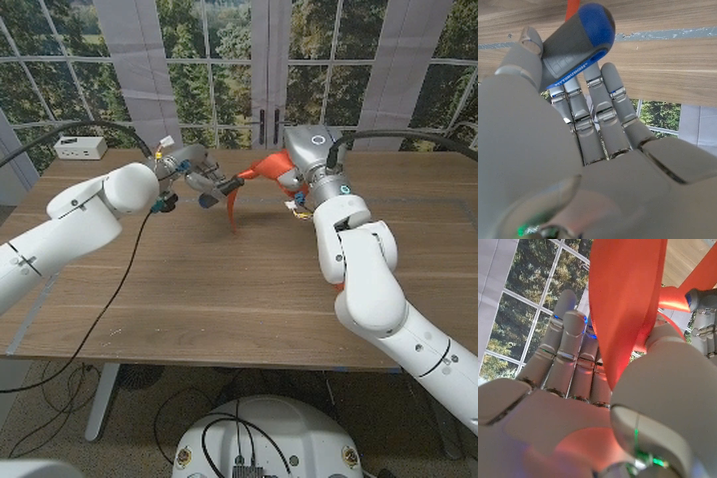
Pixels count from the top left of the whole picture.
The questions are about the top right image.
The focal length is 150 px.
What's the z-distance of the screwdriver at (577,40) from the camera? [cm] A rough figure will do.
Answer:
10 cm.
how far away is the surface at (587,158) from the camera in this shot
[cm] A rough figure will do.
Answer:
12 cm.
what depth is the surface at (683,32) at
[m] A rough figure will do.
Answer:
0.26 m.
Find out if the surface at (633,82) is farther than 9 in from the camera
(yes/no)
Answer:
Yes.
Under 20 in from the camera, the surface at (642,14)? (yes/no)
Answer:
Yes.
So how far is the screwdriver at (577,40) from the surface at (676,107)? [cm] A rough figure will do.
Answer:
47 cm.
